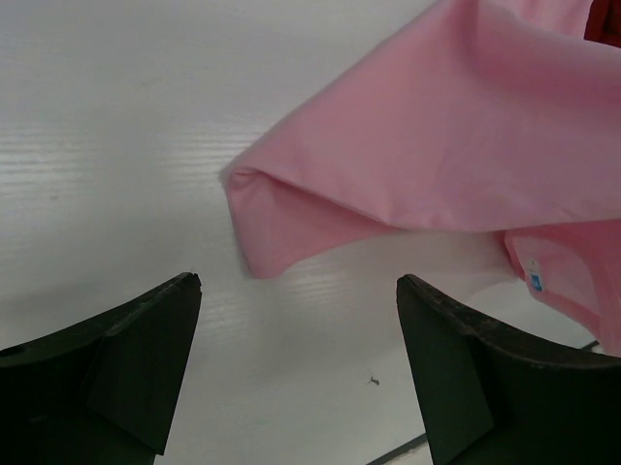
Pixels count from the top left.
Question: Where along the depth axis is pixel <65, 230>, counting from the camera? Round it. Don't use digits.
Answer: nineteen centimetres

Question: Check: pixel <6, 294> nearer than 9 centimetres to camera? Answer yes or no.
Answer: no

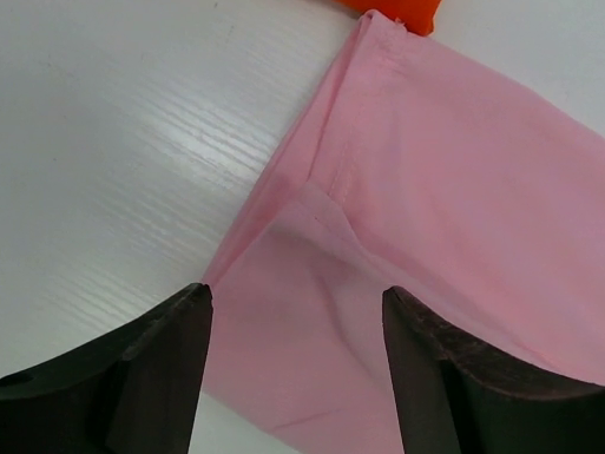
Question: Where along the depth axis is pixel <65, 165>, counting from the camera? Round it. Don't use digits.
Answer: twenty-one centimetres

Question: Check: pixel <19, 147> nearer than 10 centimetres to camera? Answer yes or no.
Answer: no

